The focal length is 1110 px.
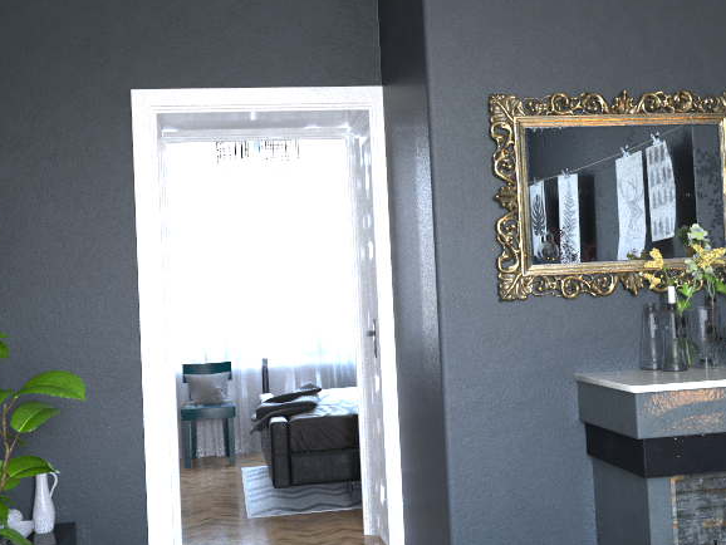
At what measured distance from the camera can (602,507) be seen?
4.06 metres

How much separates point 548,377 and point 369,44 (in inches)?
76.7

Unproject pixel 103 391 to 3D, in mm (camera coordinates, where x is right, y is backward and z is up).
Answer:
(-1144, -5044, -524)

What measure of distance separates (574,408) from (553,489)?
1.01 ft

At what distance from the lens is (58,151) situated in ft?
16.6

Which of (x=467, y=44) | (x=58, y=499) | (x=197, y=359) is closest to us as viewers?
(x=467, y=44)

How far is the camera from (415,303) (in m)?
4.58

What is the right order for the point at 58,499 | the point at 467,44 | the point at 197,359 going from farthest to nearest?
the point at 197,359 > the point at 58,499 > the point at 467,44

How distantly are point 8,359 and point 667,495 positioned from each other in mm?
2920

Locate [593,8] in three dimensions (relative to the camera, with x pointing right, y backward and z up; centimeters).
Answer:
(88, -419, 101)

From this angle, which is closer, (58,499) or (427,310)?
(427,310)

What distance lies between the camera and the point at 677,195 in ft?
13.8

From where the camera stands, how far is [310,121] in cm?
586

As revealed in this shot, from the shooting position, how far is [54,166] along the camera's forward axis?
5.04 meters

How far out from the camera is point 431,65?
4.11m

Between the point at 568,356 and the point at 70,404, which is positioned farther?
the point at 70,404

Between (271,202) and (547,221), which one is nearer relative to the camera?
(547,221)

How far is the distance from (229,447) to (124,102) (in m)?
4.94

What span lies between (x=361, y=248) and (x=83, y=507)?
2007 millimetres

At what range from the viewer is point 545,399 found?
13.5 feet

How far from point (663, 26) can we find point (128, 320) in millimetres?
2633

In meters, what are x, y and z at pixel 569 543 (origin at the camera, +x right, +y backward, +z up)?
(0.77, -4.13, -1.01)

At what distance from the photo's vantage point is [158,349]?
5045 millimetres
